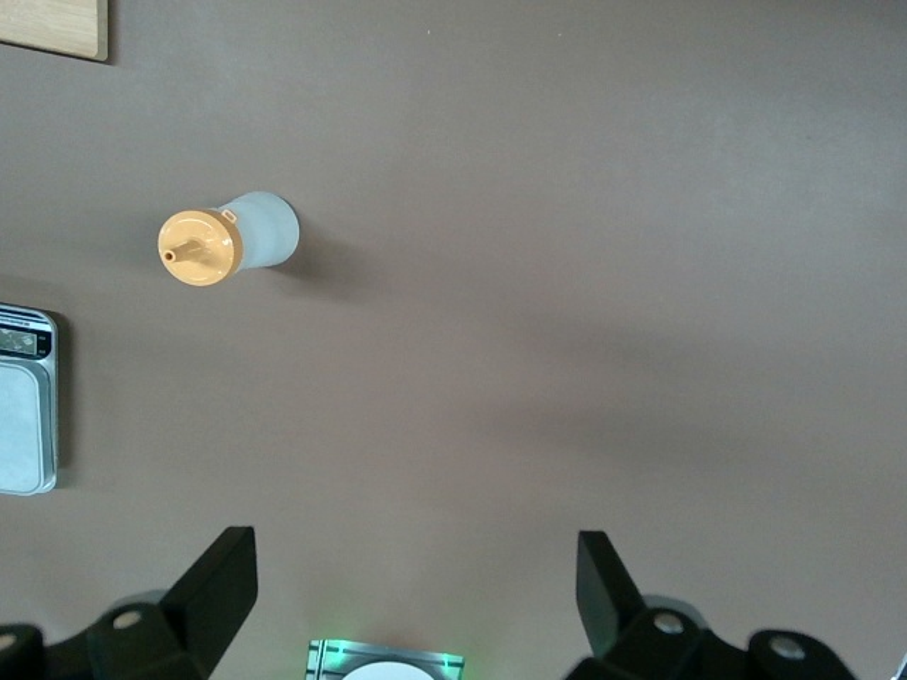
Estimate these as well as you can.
Report the distance the bottle located at (228, 241) lies ahead of the fingertips along the gripper's heading. Measure in millimeters. A rough figure will do. Reply in plain English.
Roughly 233 mm.
Tell me the sideways distance I'd have to cover to line up with the bottle located at (228, 241). Measure in millimeters. A rough figure will do. Reply in plain English.
Probably 146 mm to the left.
how far is the bottle located at (228, 241) off the gripper line vertically in the hand cam
Measure in millimeters. A rough figure will do. Reply in plain English.
Moving 104 mm up aligns it.
